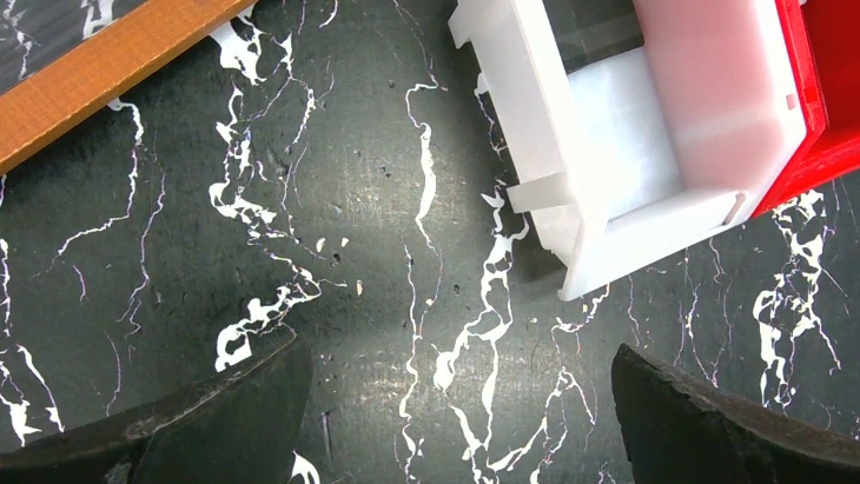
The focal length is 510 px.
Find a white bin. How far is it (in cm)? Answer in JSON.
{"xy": [653, 138], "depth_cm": 29.8}
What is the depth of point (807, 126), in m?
0.235
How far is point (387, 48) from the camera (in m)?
0.255
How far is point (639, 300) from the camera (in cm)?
30.5
